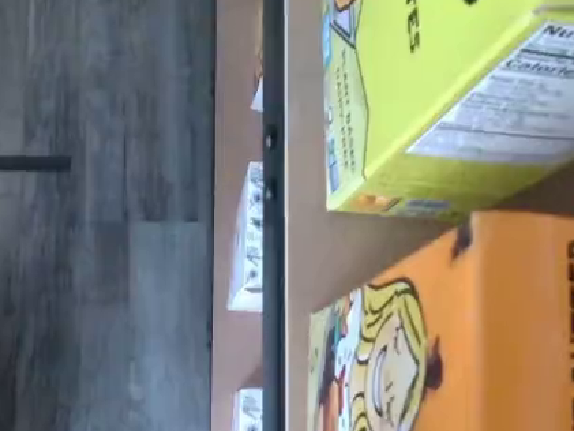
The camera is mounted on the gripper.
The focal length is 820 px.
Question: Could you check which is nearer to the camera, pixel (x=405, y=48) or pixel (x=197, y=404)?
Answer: pixel (x=405, y=48)

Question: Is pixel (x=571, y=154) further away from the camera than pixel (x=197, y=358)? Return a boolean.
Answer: false

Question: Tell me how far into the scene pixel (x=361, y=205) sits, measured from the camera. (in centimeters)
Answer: 26.7cm

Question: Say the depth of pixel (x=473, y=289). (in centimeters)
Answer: 12.4cm

